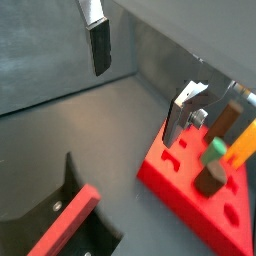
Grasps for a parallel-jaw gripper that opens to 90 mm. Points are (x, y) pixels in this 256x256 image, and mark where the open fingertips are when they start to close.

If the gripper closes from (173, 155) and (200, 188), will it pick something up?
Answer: No

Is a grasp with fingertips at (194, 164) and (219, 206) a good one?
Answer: Yes

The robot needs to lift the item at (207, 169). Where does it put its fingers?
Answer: [[196, 167], [220, 200]]

